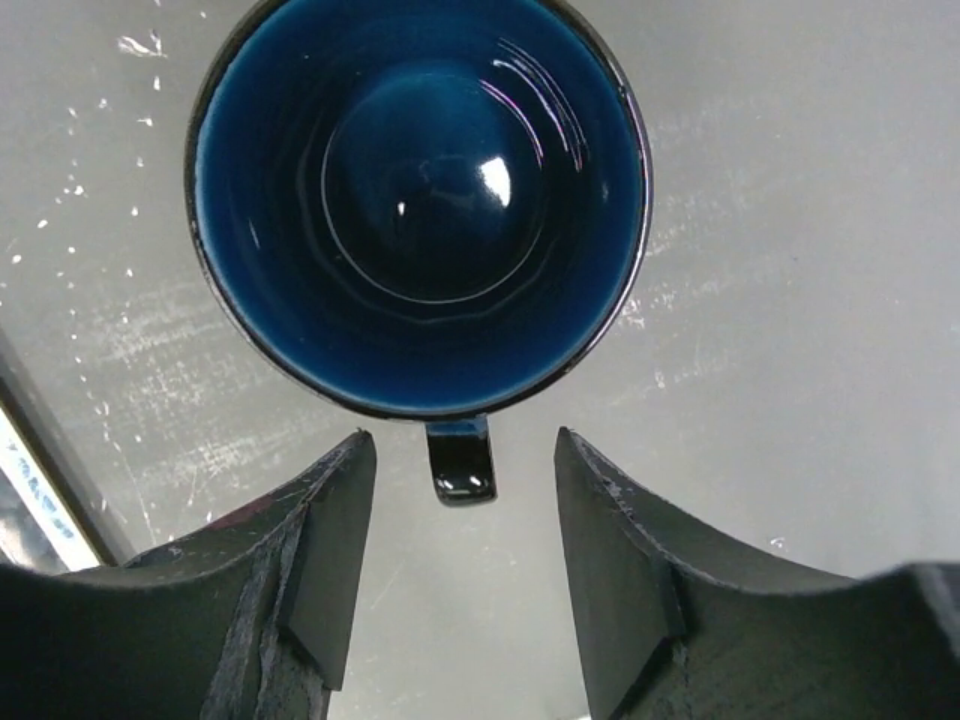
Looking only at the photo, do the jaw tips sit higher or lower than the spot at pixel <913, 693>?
higher

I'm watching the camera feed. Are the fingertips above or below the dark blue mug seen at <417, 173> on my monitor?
below

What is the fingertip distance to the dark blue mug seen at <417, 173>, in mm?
88 mm

